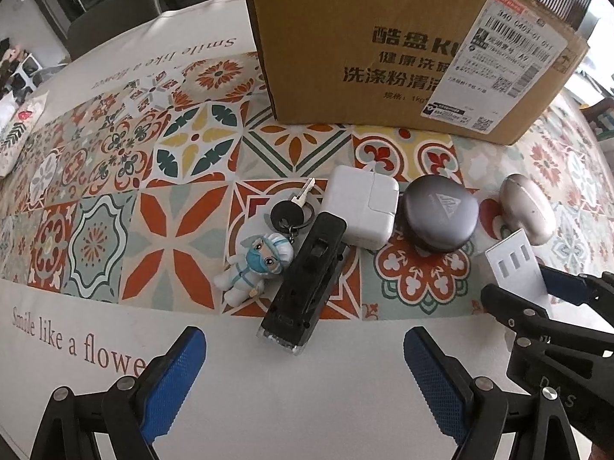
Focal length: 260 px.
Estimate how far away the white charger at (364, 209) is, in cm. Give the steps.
Physical span ≈ 4.3 cm
Opposite edges: (322, 199), (394, 217)
Span in pixels = √((394 - 322)² + (217 - 199)²) = 74 px
Depth = focal length × physical span / span in pixels = 260 × 4.3 / 74 = 15.1 cm
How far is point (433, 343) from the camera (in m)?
0.09
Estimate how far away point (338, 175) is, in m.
0.15
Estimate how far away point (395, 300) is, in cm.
16.0
